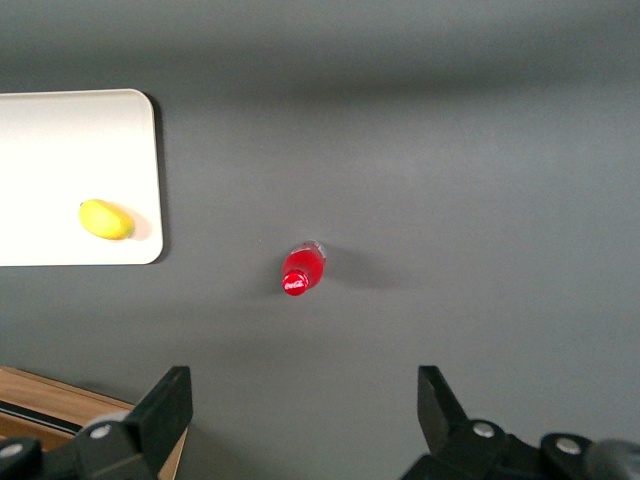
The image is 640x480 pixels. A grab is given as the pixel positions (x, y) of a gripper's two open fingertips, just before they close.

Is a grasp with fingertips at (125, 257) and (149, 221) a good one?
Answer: No

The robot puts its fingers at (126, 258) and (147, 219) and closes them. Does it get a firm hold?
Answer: No

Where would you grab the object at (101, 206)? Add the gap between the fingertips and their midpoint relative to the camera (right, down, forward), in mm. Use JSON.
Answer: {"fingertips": [[100, 243], [119, 195]], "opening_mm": 83, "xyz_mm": [-332, -32, 593]}

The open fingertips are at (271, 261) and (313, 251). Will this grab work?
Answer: No

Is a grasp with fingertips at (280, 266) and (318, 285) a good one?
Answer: Yes

